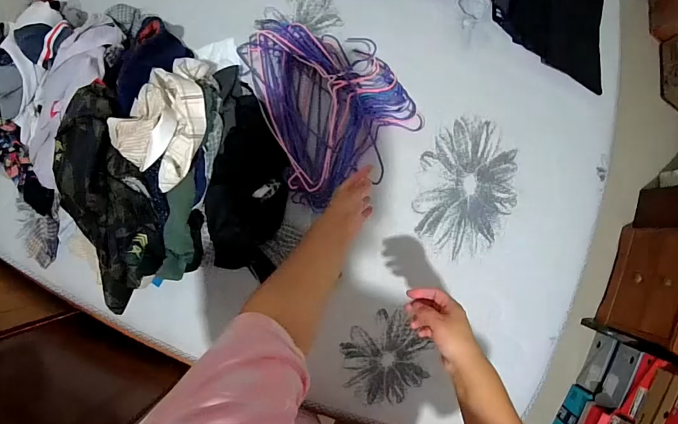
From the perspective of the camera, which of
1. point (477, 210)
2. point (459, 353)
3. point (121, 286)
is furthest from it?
point (477, 210)

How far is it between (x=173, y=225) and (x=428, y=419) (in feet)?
2.291

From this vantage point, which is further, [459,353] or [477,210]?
[477,210]

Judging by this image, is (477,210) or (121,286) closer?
(121,286)

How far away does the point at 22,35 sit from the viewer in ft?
2.143

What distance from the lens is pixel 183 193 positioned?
624 millimetres

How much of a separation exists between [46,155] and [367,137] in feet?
2.372

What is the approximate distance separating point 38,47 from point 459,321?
1041 mm

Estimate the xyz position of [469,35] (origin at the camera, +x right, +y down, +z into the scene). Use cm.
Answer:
(33.0, -44.1, 87.0)

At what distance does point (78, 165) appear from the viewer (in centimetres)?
52.5

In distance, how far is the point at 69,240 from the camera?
0.765 meters

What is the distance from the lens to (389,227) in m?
0.832

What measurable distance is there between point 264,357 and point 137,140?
16.13 inches

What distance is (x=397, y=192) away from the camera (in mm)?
840

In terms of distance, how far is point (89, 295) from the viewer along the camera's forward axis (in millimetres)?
797

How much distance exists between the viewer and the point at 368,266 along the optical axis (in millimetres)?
831

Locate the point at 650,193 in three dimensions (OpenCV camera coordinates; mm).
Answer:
(1385, -97, 1329)

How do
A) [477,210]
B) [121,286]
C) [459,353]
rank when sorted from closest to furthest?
[459,353] → [121,286] → [477,210]

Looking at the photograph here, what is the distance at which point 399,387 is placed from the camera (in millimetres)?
810

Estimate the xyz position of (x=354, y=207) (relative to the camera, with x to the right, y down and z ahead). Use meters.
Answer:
(0.023, -0.006, 0.600)

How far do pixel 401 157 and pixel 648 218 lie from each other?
1.257 metres

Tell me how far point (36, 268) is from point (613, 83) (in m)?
1.669
